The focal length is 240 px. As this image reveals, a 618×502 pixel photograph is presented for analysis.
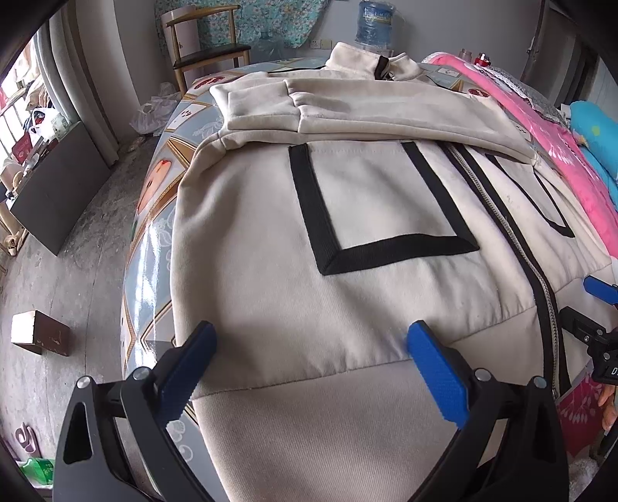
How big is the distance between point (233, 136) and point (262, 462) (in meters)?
0.217

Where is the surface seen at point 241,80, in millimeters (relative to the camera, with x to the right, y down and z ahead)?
(-101, -268, 270)

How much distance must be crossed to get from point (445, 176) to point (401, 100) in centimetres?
15.7

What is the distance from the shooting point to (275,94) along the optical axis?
21.1cm

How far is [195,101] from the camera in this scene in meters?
0.280

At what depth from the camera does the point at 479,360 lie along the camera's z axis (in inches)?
3.75

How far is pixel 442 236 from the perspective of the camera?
14.0cm

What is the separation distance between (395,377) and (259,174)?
161 millimetres

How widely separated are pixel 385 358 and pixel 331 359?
26 mm

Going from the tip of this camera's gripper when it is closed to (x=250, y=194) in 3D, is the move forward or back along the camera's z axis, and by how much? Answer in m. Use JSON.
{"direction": "forward", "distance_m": 0.028}

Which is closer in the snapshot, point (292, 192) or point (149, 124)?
point (292, 192)

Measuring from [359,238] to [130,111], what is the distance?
1.630m

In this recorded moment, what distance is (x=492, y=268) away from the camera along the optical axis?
0.412 feet

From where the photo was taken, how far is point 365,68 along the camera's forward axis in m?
0.290

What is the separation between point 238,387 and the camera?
0.092m

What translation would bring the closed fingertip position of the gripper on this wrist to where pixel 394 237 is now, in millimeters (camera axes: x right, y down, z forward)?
(50, -48, 2)

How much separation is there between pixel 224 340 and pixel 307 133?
170 mm

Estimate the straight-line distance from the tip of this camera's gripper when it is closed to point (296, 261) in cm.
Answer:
3.5

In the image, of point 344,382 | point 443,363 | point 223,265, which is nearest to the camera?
point 443,363

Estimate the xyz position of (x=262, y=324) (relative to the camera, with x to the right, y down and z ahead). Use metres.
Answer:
(-0.023, 0.031, 0.111)

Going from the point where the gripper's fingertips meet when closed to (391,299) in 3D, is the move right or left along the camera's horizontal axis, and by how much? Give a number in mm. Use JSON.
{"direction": "right", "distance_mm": 42}

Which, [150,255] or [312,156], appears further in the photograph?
[312,156]

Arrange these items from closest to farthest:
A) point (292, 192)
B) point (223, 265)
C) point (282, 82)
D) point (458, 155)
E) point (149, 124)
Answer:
point (223, 265)
point (292, 192)
point (458, 155)
point (282, 82)
point (149, 124)

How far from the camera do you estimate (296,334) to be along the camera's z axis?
4.24 inches

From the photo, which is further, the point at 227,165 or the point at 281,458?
the point at 227,165

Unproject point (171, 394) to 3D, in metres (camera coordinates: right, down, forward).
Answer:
(-0.049, 0.047, 0.064)

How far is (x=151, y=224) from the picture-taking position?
0.160m
